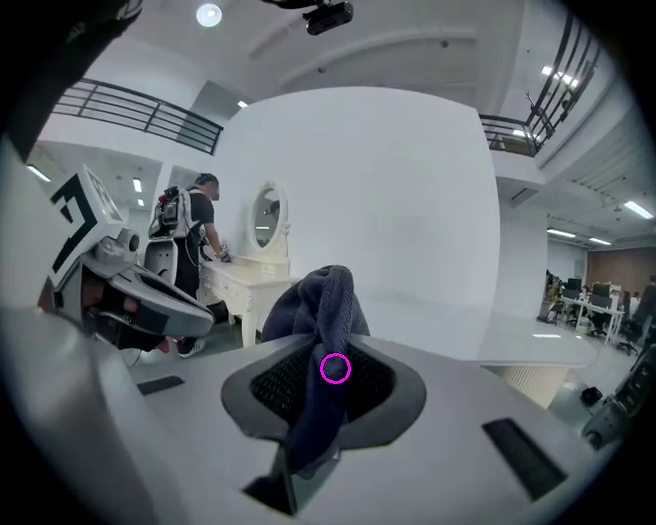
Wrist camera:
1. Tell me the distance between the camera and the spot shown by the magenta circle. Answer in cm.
7.9 cm
